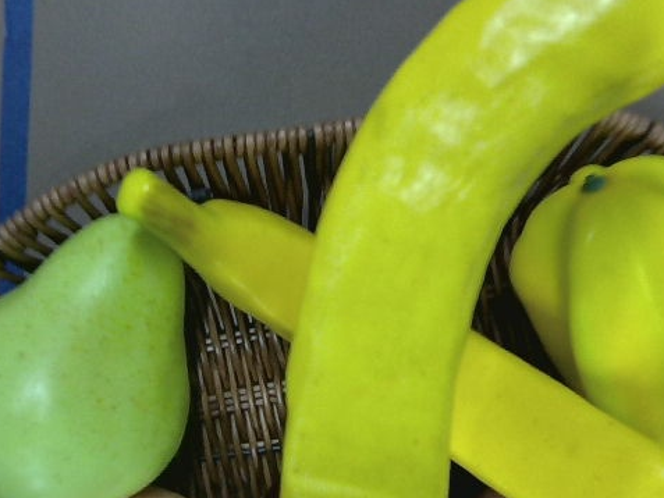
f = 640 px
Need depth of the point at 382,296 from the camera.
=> around 12.1 cm
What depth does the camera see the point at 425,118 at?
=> around 11.5 cm
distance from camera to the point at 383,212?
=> around 11.9 cm
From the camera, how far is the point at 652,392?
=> around 20.6 cm
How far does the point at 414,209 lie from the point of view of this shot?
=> around 11.7 cm
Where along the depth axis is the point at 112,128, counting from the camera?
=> around 29.3 cm
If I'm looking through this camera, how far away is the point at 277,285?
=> around 19.8 cm
